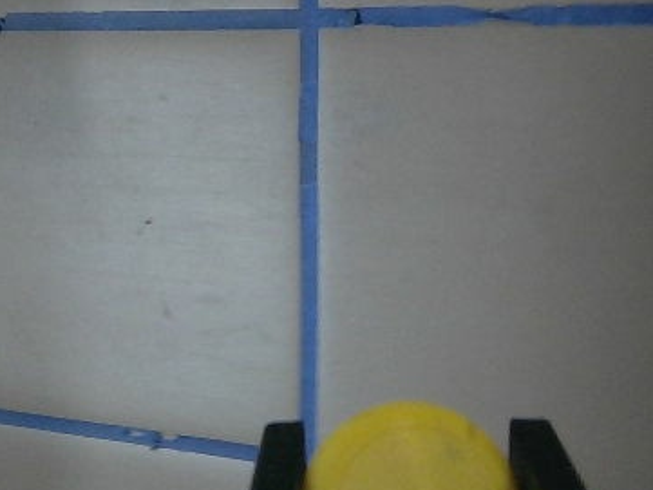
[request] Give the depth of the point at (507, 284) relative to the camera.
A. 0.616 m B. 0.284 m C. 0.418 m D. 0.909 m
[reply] C
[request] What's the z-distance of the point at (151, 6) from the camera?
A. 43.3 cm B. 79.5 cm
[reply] A
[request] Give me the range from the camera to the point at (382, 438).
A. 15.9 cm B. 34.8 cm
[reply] A
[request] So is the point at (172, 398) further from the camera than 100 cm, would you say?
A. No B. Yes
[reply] A
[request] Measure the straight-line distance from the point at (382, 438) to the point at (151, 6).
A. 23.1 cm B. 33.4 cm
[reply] B
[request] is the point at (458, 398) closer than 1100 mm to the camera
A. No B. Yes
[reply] B
